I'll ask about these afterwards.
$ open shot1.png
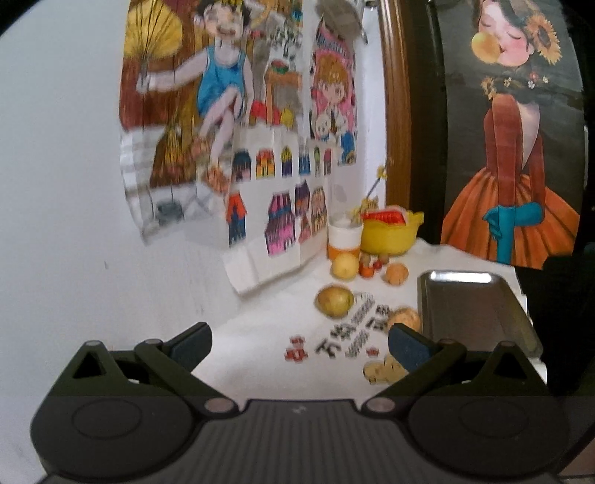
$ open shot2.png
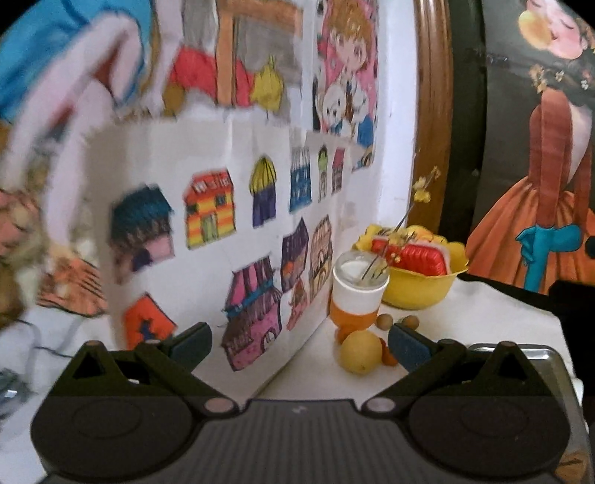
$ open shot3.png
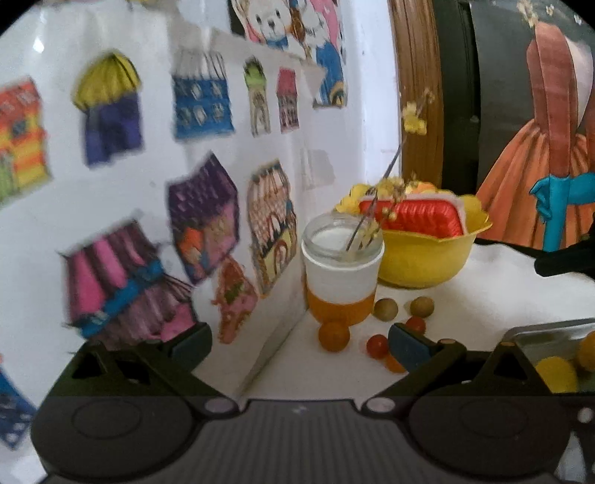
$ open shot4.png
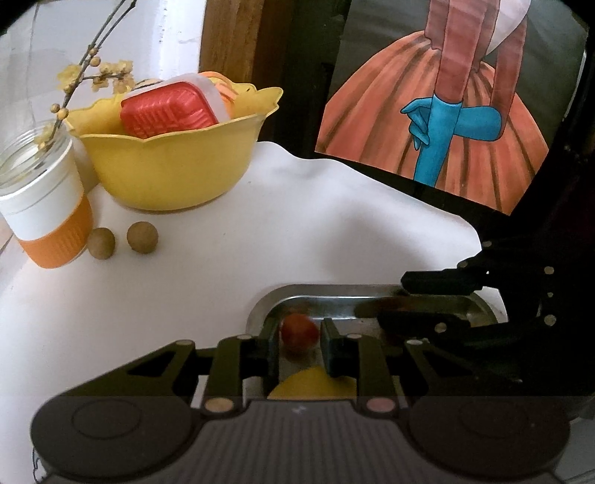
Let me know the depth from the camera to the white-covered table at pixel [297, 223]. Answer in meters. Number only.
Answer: 0.267
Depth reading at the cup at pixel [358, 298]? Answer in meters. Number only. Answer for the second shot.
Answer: 0.377
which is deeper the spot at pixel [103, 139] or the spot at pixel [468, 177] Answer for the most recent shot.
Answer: spot at pixel [468, 177]
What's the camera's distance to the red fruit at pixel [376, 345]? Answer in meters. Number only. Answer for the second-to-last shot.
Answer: 0.252
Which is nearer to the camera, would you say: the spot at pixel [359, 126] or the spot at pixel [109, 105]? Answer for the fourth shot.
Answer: spot at pixel [109, 105]
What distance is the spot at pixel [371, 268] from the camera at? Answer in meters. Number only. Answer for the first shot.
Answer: 0.582
